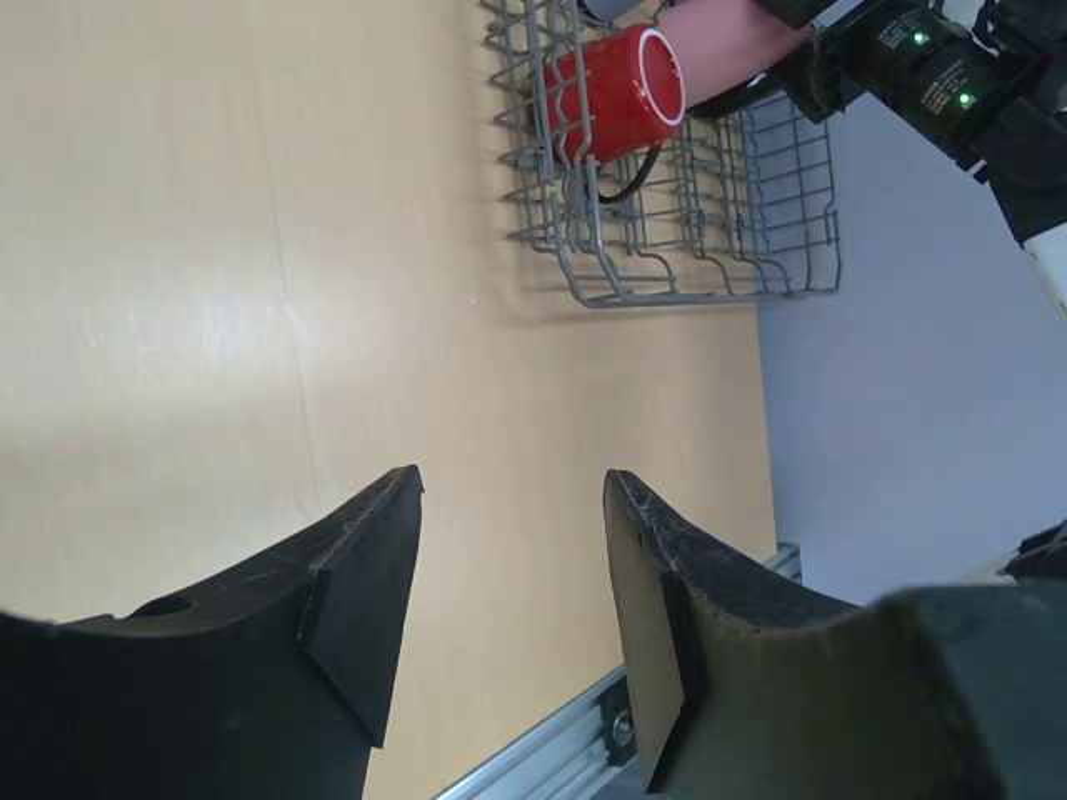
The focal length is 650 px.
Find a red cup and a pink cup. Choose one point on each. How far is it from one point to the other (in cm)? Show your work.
Red cup: pixel (636, 90), depth ~ 45.6 cm
Pink cup: pixel (727, 42), depth ~ 49.6 cm
Difference across the image ~ 9.5 cm
Depth difference = 49.6 - 45.6 = 4.0 cm
Total distance = sqrt(difference across the image**2 + depth difference**2) = sqrt(9.5**2 + 4.0**2) = 10.3 cm
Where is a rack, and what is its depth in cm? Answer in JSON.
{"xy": [731, 220], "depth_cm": 73.8}
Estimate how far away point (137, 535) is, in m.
0.314
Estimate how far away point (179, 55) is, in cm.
33.2
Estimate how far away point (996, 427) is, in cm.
67.3
